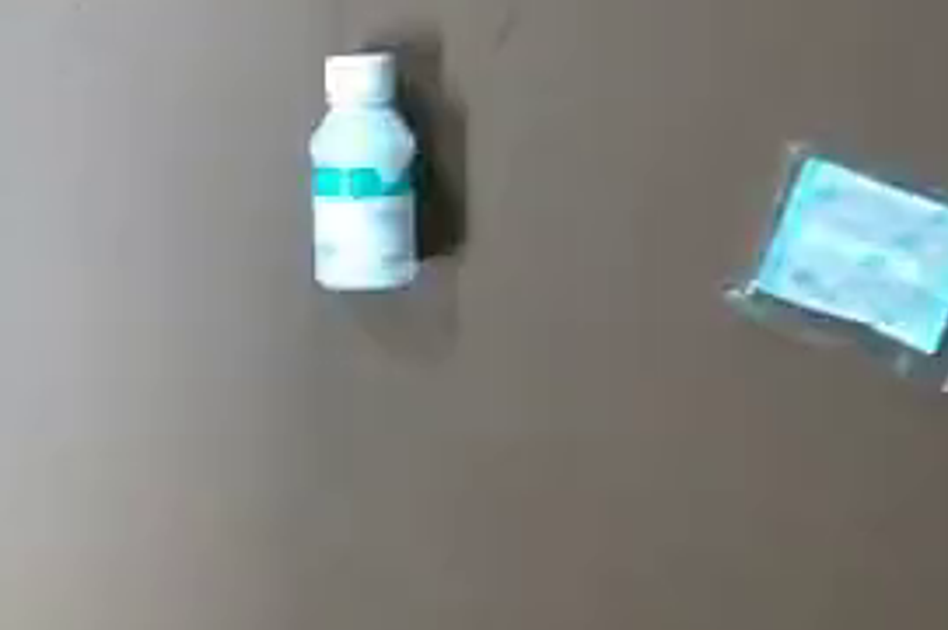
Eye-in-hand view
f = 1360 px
the disinfectant measured width - 1.7 inches
depth of the disinfectant - 22.8 inches
the disinfectant actual length - 4.0 inches
